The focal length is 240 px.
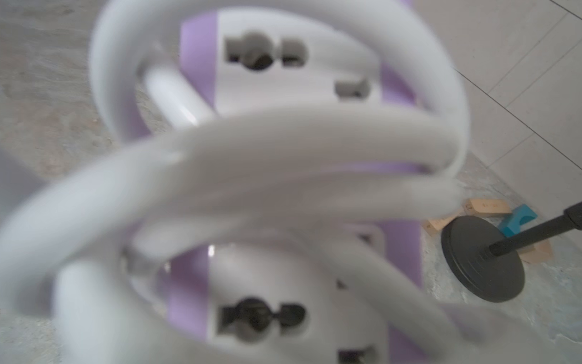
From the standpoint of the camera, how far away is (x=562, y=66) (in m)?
0.371

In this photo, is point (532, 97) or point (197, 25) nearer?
point (197, 25)

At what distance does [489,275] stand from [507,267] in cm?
4.0

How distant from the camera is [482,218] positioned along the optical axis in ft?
1.269

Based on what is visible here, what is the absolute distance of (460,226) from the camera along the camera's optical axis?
0.350 m

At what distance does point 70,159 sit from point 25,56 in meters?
0.202

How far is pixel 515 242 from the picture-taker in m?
0.321

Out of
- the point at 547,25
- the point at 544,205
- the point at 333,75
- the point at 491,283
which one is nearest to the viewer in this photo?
the point at 333,75

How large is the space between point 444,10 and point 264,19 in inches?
20.62

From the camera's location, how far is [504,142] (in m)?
0.447

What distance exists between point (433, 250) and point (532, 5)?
361 millimetres

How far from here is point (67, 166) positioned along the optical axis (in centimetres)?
28.2

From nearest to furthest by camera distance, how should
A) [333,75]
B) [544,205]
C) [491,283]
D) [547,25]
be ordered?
[333,75], [491,283], [547,25], [544,205]

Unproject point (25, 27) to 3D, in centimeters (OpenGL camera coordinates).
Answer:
(-41.7, 22.6, -39.3)

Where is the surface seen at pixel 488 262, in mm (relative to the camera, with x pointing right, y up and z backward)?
(275, -106, -329)

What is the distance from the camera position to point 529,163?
1.420 feet

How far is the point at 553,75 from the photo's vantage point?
37.9 cm

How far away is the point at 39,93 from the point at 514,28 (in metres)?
0.693

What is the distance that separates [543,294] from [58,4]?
89.9 centimetres

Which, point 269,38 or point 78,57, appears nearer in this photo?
point 269,38

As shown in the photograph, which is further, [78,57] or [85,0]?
[85,0]

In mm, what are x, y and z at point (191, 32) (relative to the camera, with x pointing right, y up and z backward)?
(-25, 35, -63)

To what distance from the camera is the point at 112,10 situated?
2.15 inches
